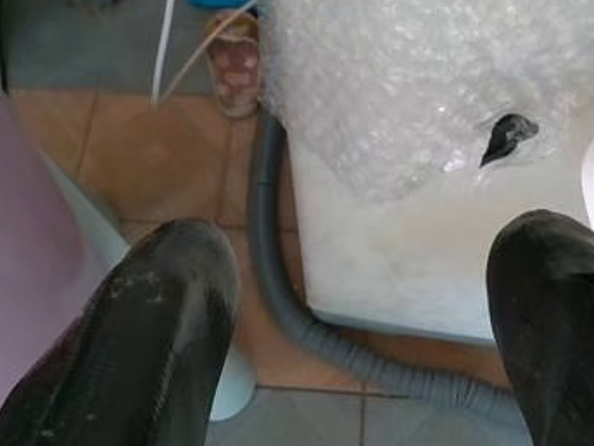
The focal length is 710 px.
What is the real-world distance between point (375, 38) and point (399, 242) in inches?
10.64

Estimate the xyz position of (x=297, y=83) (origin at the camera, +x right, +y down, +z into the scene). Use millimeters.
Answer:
(1, -61, 311)

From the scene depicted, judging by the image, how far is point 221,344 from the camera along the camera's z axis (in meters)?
0.092

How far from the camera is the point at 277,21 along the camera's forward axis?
29.5cm

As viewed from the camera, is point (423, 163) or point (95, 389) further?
point (423, 163)

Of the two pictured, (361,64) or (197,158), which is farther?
(197,158)

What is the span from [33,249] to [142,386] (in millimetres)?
301

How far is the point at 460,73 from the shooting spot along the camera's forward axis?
26.3 cm

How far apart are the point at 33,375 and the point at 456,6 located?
20.9 cm

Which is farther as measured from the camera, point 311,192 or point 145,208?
point 145,208

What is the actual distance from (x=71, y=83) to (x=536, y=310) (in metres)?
0.948

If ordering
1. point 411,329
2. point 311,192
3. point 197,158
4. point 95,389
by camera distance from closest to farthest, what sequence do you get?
point 95,389, point 311,192, point 411,329, point 197,158

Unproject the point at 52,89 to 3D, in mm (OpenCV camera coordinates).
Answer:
(-326, -179, 949)

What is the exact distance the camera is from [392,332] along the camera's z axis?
0.802m

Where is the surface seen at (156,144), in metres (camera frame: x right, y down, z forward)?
(-0.182, -0.102, 0.920)

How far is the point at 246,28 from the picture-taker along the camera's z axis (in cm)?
95.3

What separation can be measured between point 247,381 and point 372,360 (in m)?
0.141

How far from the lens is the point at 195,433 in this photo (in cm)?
7.9

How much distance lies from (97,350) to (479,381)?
0.768 meters

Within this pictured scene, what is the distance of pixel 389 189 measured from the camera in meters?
0.326

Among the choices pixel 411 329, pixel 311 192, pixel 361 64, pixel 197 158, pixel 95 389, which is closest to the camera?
pixel 95 389

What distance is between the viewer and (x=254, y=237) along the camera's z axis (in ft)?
2.818

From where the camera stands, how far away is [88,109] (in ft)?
3.076
